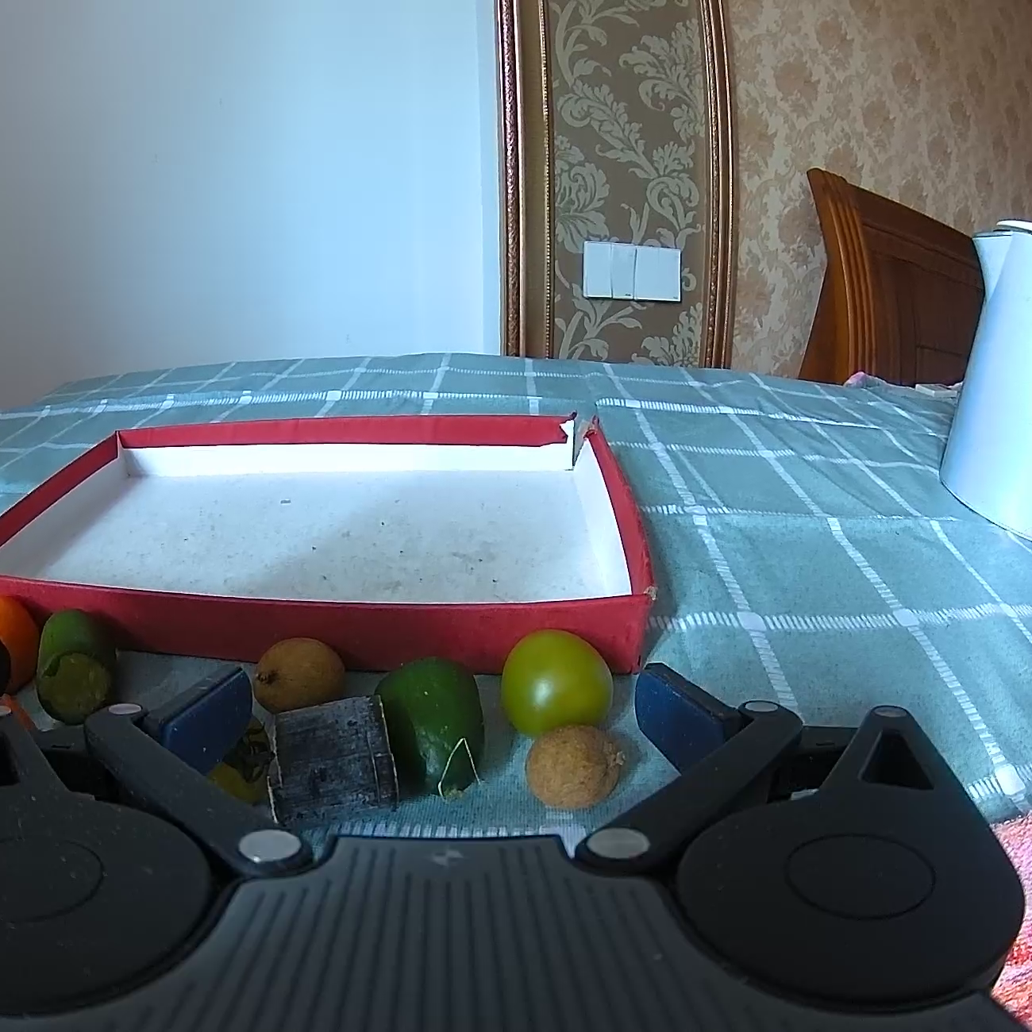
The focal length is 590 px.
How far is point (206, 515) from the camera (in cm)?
31.4
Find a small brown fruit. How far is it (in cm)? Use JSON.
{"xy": [571, 764], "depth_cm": 14.4}
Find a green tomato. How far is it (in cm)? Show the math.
Pixel: (554, 682)
Edges: (501, 691), (608, 669)
Apparent size = √((608 - 501)² + (691 - 669)²) = 109 px
Actual size ≈ 3.3 cm
Distance = focal length · actual size / apparent size = 590 · 3.3 / 109 = 17.9 cm
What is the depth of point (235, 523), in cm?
30.7
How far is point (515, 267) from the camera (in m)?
0.794
